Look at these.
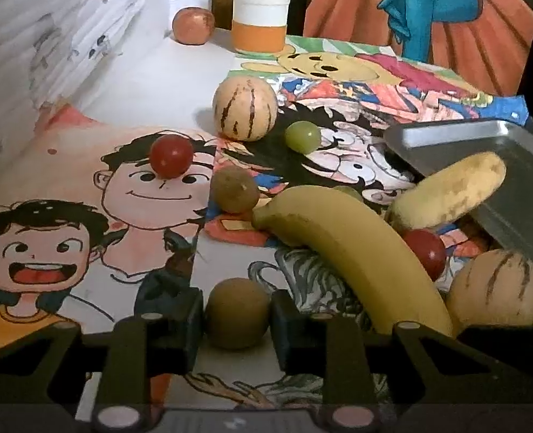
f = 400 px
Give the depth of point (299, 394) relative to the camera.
14.1 cm.

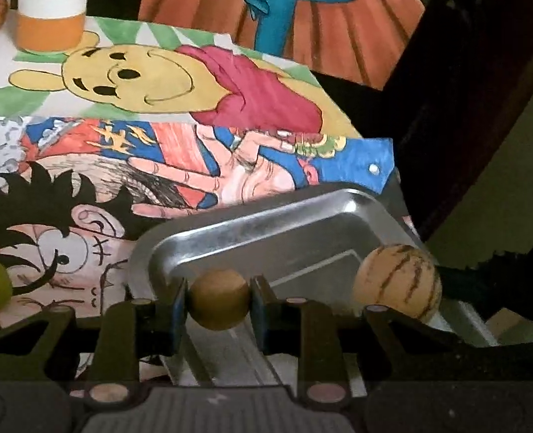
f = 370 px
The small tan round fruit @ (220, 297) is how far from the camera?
13.9 cm.

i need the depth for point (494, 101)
68.5 cm.

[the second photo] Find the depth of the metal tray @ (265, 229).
24.6 cm.

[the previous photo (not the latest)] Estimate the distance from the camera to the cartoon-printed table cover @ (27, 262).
17.6 cm.

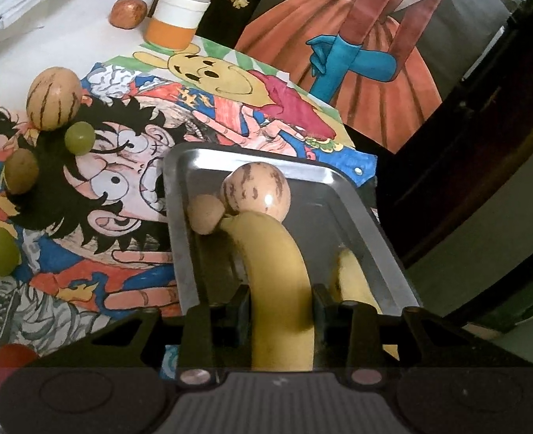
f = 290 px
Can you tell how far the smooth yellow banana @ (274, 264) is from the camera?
14.9 cm.

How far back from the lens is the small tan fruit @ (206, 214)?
19.2 cm.

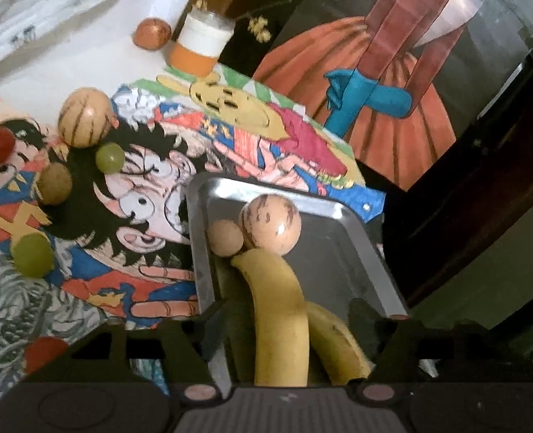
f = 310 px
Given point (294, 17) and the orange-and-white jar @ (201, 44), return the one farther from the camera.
Point (294, 17).

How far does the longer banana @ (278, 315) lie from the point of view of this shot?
17.4 cm.

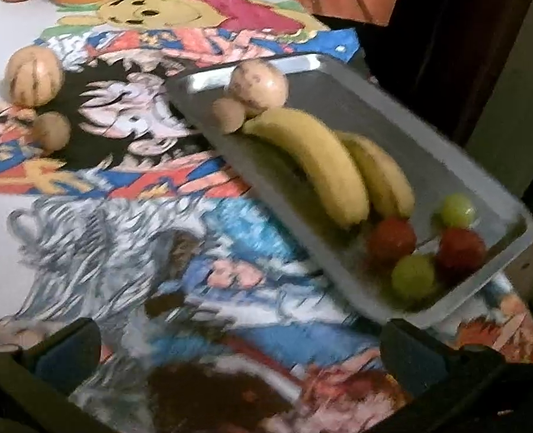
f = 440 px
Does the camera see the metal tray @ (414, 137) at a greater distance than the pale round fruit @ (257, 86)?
Yes.

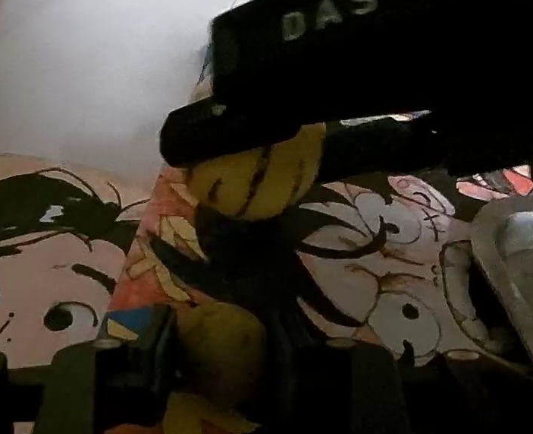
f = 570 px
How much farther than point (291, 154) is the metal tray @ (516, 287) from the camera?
3.9 cm.

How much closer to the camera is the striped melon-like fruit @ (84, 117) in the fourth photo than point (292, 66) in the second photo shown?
29.4 cm.

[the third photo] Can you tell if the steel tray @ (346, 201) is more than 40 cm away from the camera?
No.

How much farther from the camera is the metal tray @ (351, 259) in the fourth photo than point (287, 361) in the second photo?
12.0 cm.

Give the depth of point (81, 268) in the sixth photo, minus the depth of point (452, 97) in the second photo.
-60.8 cm.

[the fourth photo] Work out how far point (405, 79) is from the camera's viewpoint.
70.2 cm.

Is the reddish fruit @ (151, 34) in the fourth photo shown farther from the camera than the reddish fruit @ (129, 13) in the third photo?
Yes.

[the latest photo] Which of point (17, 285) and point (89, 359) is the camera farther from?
Point (17, 285).

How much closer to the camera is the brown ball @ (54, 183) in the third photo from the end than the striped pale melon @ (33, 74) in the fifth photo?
13.3 cm.

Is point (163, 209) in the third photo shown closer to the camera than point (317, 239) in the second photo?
Yes.

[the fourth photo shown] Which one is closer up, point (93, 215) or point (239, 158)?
Point (93, 215).

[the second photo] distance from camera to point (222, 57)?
42.4 cm.

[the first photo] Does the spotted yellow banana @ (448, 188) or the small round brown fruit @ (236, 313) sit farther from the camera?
The spotted yellow banana.

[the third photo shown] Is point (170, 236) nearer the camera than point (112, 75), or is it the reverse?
Point (170, 236).

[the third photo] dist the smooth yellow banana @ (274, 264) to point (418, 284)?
79.9 cm.

